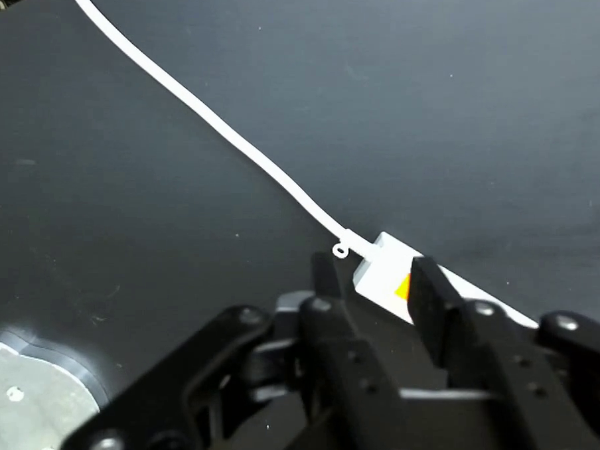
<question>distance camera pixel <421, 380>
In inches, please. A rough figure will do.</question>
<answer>18 in.</answer>
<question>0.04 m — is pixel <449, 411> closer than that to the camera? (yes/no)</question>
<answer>No</answer>
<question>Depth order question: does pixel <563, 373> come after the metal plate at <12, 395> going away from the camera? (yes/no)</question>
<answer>No</answer>
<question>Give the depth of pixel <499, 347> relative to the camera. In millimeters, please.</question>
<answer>104 mm or so.</answer>
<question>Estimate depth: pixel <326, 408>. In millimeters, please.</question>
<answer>Somewhere near 95 mm.</answer>
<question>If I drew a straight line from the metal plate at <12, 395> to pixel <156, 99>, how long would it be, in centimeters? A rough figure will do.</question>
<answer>About 32 cm, straight-line.</answer>
